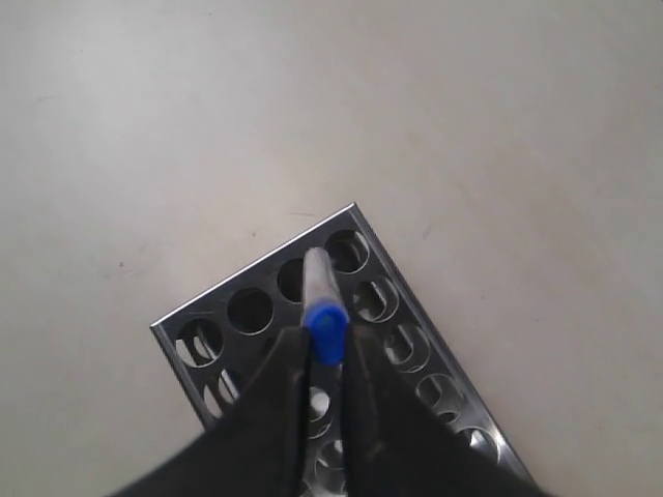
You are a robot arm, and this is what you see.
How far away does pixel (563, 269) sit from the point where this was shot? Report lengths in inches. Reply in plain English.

Somewhere near 12.8 inches.

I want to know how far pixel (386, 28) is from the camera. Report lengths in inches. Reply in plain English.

Somewhere near 14.0 inches.

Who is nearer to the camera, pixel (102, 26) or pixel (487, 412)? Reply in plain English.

That's pixel (487, 412).

